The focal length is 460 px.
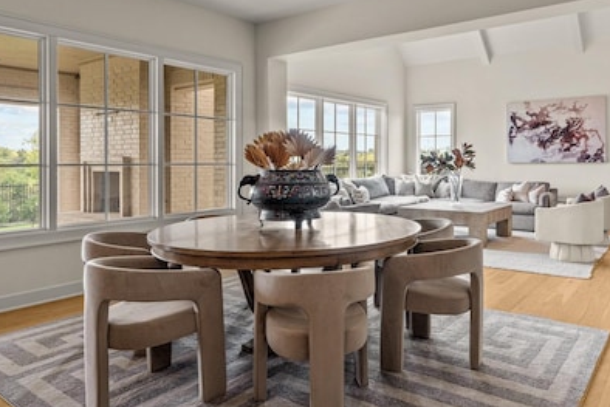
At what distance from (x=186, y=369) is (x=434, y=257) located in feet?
4.47

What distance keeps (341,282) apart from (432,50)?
727cm

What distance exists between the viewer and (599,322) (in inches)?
111

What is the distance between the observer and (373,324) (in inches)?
118

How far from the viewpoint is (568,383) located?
209cm

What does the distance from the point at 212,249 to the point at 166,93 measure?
3.10 meters

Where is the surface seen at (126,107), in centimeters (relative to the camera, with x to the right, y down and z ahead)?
(-156, -87, 438)

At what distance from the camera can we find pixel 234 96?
5.13 metres

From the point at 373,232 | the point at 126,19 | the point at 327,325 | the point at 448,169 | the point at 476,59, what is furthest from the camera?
the point at 476,59

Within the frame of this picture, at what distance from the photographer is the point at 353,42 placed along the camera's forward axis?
4302 mm

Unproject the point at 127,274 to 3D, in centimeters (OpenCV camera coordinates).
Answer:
(-67, 27, 197)

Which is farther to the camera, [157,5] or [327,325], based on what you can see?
[157,5]

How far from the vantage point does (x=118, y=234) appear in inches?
115

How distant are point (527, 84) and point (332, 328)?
22.1 ft

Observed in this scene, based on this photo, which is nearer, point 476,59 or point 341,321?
point 341,321

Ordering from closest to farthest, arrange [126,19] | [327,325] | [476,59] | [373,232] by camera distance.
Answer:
[327,325], [373,232], [126,19], [476,59]

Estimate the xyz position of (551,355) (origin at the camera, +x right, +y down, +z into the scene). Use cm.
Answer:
(132, 81, 237)

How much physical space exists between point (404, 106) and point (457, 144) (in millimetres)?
1354

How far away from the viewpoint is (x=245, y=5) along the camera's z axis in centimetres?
461

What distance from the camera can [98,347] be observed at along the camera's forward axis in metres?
2.03

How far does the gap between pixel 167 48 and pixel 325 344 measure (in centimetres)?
362

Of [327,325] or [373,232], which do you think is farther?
[373,232]

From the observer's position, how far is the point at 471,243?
7.51 ft
